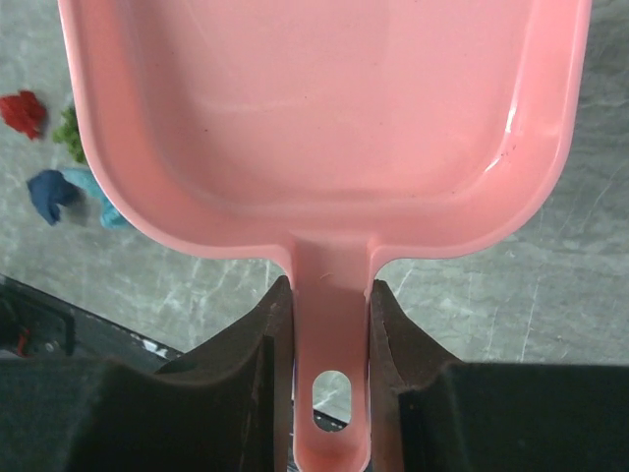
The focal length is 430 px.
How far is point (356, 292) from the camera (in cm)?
13.1
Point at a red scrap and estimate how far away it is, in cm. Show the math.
Location: (21, 108)
Edges: (8, 124), (38, 101)
Size in pixels = √((38 − 8)² + (124 − 101)²) = 38 px
True size ≈ 3.5 cm
Depth = focal length × true size ÷ size in pixels = 430 × 3.5 ÷ 38 = 39.6 cm
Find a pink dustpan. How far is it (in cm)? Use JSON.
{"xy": [324, 137], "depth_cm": 14.7}
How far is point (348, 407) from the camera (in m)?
0.36
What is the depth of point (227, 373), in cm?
6.7
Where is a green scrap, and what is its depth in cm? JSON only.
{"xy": [64, 137], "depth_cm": 39.9}
